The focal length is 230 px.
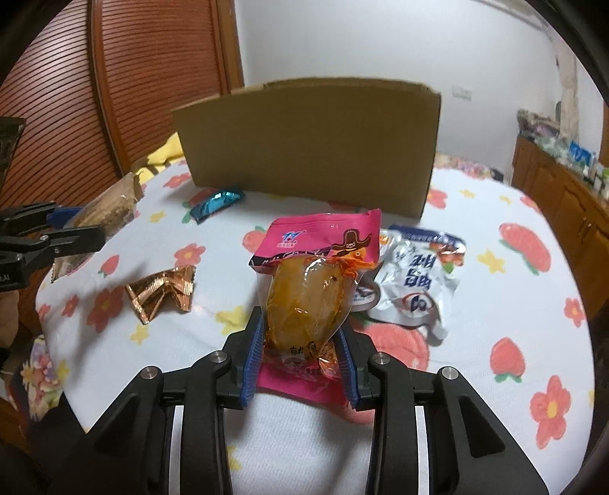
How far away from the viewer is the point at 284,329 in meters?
0.097

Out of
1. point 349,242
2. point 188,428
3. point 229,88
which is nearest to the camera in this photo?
point 188,428

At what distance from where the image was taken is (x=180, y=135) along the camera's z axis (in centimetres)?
25.8

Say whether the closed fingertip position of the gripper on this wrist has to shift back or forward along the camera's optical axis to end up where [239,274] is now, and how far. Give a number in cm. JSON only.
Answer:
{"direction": "forward", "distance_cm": 5.1}

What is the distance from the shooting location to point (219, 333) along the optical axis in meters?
0.143

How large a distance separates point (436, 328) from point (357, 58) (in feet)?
6.780

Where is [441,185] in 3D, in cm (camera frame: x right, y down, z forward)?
(18.7, -8.7, 25.7)

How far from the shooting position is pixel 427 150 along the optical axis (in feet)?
0.523

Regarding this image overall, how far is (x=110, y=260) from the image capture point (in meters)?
0.215

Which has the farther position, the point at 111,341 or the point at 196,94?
the point at 196,94

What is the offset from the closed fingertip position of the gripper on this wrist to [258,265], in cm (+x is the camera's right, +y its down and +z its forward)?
(-2.5, -2.9, 0.9)

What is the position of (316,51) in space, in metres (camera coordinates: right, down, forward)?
(0.147, -1.681, 1.424)

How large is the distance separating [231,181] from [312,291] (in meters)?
0.228

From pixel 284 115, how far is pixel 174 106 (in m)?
0.950

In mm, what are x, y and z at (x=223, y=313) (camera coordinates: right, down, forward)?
(-53, 43, 155)

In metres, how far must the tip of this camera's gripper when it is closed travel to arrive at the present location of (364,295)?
0.039

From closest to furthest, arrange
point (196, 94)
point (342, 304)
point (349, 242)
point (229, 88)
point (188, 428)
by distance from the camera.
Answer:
point (188, 428), point (342, 304), point (349, 242), point (196, 94), point (229, 88)

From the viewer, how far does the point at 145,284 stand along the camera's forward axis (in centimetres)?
15.4

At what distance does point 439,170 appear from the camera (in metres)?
0.290

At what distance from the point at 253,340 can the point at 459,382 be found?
8.2 centimetres

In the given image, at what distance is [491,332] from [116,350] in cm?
27.9

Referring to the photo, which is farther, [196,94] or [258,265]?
[196,94]

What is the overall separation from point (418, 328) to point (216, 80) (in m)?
1.357

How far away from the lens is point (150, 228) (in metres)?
0.251

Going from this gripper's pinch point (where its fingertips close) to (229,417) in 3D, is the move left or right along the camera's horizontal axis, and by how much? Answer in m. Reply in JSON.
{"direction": "left", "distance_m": 0.039}

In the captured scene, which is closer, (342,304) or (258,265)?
(342,304)

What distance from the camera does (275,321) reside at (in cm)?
10.0
